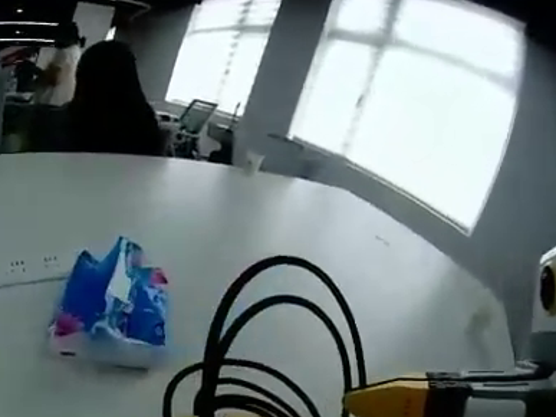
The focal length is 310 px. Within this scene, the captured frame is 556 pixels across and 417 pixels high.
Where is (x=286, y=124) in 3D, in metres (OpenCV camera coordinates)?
(0.109, -0.867, 3.065)

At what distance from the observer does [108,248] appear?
1.169 feet

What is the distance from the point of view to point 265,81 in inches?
128.01

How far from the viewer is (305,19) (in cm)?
287.9

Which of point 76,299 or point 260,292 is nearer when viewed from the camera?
point 76,299

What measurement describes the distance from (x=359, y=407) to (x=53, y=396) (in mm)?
210

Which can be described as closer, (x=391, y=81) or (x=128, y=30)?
(x=391, y=81)

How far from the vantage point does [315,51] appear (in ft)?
9.235

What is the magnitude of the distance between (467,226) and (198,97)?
3.591m

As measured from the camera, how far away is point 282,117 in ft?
10.176

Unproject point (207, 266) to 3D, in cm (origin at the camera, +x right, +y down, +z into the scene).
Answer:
(-9.5, 7.8, 39.9)

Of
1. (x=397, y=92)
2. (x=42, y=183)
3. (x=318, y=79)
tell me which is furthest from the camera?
(x=318, y=79)

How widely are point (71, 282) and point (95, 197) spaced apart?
30.3 cm

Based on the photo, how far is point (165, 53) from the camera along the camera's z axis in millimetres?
4489

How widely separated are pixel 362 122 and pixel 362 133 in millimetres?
95

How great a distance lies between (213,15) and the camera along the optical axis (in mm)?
3880

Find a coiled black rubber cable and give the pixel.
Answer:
(276, 363)

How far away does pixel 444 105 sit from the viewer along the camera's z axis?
6.706ft
